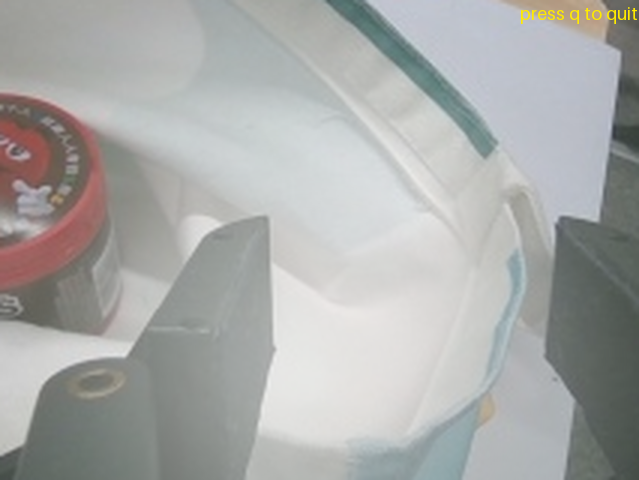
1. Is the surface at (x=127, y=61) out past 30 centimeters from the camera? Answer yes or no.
No
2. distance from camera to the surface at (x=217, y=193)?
22.7 centimeters
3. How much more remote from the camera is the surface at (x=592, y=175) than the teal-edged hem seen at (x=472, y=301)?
13.5 centimeters
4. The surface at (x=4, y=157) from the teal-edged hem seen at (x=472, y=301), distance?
14.8 centimeters
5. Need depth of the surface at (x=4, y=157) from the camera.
19.5 centimeters
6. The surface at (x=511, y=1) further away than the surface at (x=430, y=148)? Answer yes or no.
Yes
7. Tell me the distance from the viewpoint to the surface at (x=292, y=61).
23.5 centimeters
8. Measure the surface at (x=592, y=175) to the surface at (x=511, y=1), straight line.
18.4 centimeters
